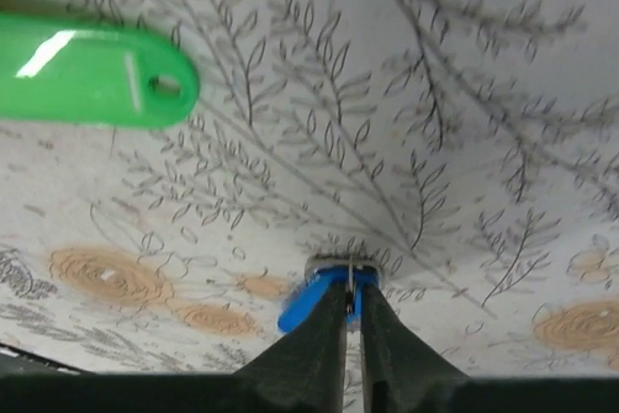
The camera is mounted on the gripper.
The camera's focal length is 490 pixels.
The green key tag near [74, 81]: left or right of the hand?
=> Pretty sure it's left.
